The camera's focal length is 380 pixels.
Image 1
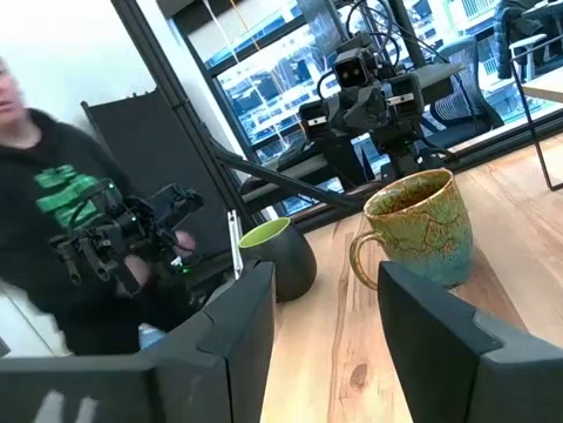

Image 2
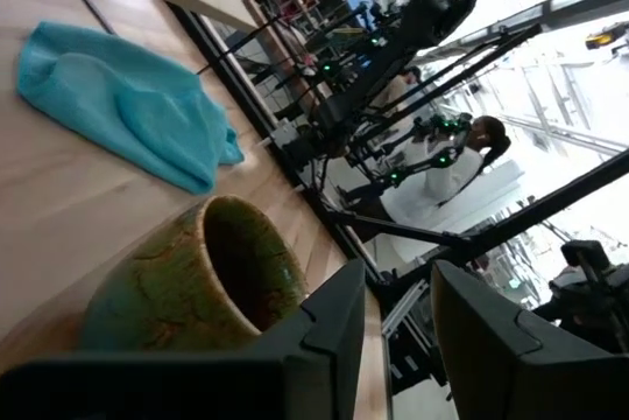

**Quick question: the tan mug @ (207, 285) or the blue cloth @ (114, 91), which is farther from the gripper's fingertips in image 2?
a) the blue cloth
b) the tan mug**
a)

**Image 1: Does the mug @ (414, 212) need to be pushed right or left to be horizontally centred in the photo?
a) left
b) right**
a)

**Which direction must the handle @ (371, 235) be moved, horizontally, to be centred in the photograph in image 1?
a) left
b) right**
a)

